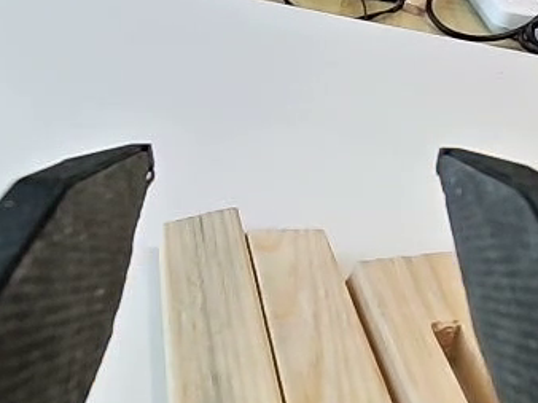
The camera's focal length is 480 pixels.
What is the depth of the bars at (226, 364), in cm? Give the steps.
Physical span ≈ 3.4 cm
Edge pixels: (168, 370), (273, 361)
Apparent span = sqrt((273 - 168)^2 + (370 - 361)^2) = 105 px
Depth = focal length * physical span / apparent span = 480 * 3.4 / 105 = 15.5 cm
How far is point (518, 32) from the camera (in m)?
0.458
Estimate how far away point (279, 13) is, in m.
0.426
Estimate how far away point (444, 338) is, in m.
0.182
